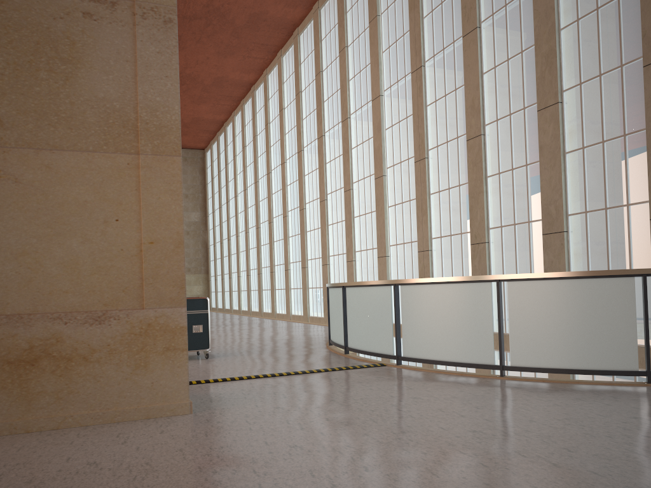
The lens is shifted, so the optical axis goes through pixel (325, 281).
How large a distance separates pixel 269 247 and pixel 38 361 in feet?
109

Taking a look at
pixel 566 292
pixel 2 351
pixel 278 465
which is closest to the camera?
pixel 278 465

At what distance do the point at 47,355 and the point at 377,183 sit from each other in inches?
767

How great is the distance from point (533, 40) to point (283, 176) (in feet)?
73.4

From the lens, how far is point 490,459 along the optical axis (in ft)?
17.1

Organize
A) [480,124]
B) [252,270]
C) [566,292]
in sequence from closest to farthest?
[566,292]
[480,124]
[252,270]

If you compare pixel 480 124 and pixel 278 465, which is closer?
pixel 278 465

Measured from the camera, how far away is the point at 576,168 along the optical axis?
48.9ft

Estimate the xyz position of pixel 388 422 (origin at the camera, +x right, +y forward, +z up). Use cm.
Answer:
(76, 675, -170)

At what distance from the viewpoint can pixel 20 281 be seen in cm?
696

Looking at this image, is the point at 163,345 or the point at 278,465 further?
the point at 163,345

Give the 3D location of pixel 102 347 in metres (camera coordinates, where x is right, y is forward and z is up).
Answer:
(-2.89, 7.27, -0.87)

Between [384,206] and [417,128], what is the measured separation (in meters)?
3.89

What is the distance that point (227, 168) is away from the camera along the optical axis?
51814 millimetres

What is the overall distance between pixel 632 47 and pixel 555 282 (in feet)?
25.4

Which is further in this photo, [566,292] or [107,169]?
[566,292]

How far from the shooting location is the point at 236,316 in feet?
122

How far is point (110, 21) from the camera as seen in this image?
7441 mm

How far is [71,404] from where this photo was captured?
711cm

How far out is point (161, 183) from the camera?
7.61 m

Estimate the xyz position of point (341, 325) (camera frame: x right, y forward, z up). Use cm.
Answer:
(40, 1404, -112)

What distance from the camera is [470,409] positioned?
731cm

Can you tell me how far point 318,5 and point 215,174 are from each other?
2918 centimetres
